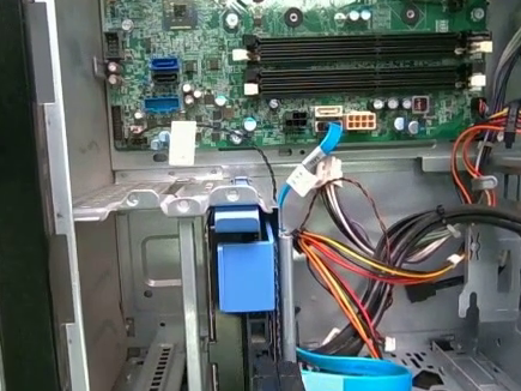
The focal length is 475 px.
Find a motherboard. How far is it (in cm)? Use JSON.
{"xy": [305, 27], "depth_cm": 30.0}
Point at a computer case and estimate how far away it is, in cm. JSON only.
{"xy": [77, 86], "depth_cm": 25.2}
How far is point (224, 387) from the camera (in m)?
0.186
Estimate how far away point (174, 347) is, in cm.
32.2
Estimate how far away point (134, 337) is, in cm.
33.5
